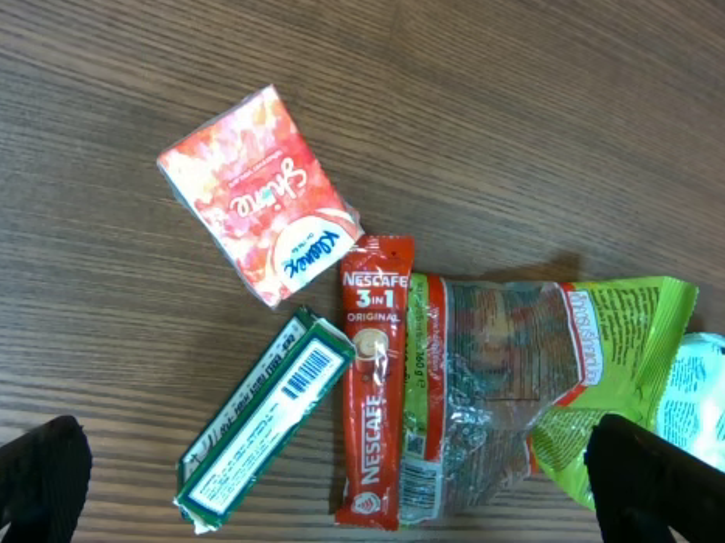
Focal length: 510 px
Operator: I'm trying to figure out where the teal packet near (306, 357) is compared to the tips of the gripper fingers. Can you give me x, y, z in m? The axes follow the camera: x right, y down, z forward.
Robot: [-0.013, 0.004, 0.114]
